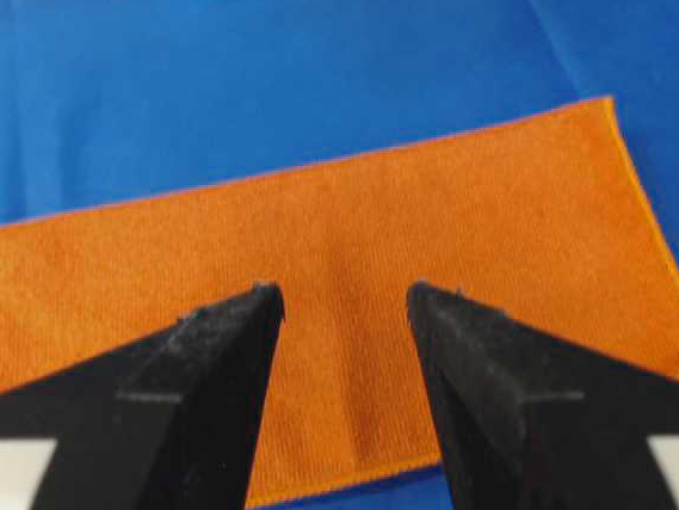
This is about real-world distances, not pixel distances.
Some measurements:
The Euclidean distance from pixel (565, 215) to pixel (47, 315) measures 21.2 cm.
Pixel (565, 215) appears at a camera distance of 31.8 cm.
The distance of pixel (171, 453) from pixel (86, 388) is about 1.3 cm.
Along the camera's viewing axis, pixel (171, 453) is 8.9 cm out.
